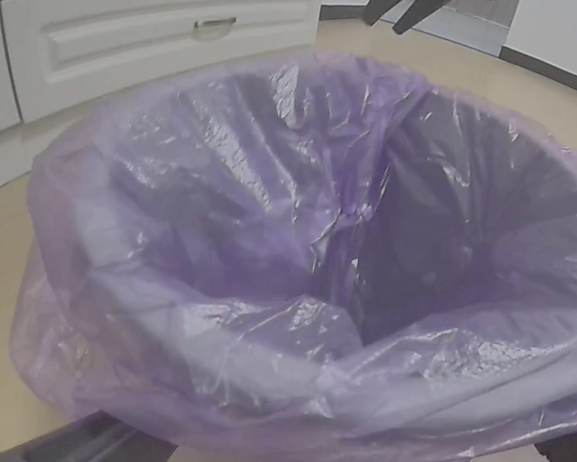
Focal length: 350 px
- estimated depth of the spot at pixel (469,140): 190 millimeters.
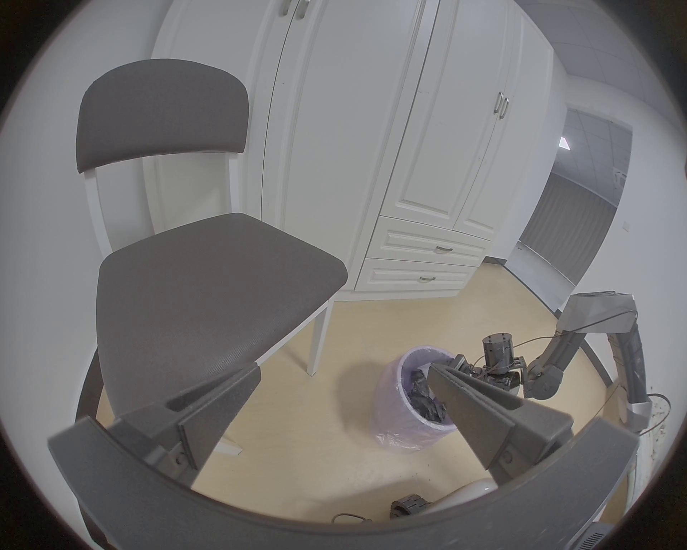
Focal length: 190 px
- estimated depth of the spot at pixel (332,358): 646 millimeters.
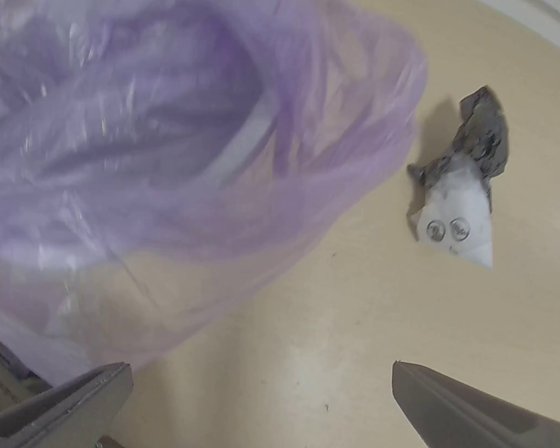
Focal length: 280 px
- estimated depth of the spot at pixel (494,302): 332 millimeters.
